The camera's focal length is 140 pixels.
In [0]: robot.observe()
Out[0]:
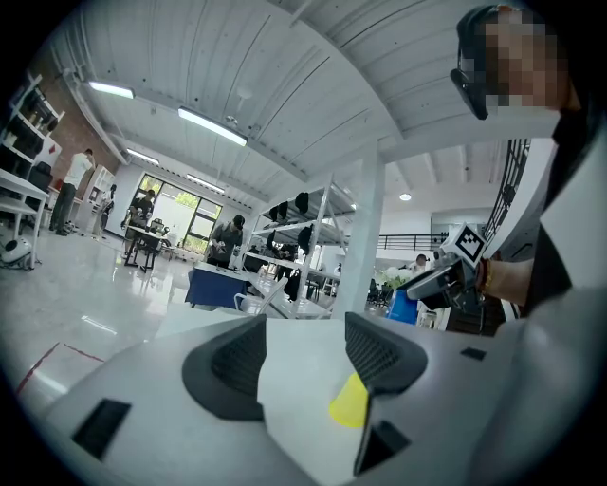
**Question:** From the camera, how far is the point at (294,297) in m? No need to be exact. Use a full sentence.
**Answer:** The point at (294,297) is at a depth of 1.1 m.

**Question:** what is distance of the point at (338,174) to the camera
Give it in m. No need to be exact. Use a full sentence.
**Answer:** Measured from the camera, the point at (338,174) is 2.4 m away.

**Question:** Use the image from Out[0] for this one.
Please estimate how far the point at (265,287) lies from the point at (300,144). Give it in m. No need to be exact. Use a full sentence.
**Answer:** The distance of the point at (265,287) from the point at (300,144) is about 2.3 m.

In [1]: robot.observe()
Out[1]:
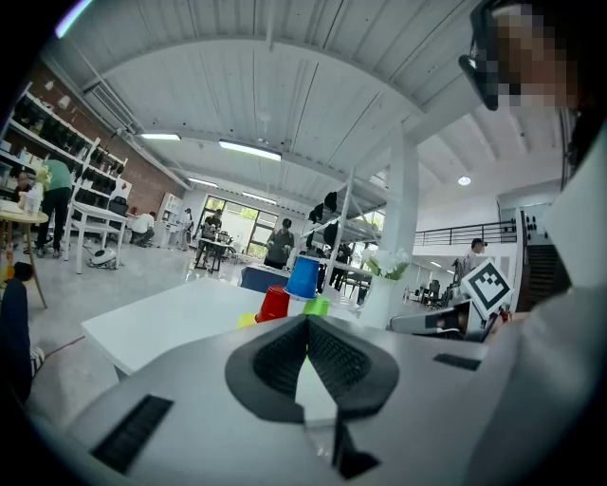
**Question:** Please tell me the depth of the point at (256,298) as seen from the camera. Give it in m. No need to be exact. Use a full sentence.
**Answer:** The camera's distance to the point at (256,298) comes out to 0.6 m.

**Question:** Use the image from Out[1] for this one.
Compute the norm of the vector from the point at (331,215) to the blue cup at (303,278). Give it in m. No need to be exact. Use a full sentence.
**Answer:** The distance of the point at (331,215) from the blue cup at (303,278) is about 2.1 m.

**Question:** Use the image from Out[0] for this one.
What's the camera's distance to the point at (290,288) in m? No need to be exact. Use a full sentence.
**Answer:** The depth of the point at (290,288) is 1.1 m.

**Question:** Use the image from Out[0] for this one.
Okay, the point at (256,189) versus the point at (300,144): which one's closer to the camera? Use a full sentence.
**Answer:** Comparing how far the point at (256,189) and the point at (300,144) are from the camera, the nearer is the point at (300,144).

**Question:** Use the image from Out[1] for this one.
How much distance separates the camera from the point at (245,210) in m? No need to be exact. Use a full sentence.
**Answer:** The point at (245,210) has a depth from the camera of 4.7 m.

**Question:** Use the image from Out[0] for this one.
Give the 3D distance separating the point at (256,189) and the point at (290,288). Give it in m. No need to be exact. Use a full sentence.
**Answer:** The distance separating the point at (256,189) and the point at (290,288) is roughly 3.8 m.

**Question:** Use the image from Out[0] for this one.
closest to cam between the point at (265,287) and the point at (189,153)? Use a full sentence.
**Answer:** Comparing the point at (265,287) with the point at (189,153), the nearer to the camera is the point at (265,287).

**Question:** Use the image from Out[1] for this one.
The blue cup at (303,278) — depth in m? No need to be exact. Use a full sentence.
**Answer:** Relative to the camera, the blue cup at (303,278) sits at a depth of 0.3 m.

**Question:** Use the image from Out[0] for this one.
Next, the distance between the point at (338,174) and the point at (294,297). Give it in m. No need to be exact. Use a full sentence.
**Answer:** Between the point at (338,174) and the point at (294,297), the distance is 2.3 m.

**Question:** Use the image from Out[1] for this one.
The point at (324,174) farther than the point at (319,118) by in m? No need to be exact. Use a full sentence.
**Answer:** The difference in camera distance, the point at (324,174) minus the point at (319,118), is 1.1 m.

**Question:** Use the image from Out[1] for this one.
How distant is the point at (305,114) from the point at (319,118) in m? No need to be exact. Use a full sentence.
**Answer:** A straight line from the point at (319,118) to the point at (305,114) would be 0.2 m long.

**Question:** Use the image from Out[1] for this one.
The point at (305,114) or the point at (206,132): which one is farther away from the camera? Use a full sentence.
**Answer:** Between the point at (305,114) and the point at (206,132), the greater distance from the camera belongs to the point at (206,132).

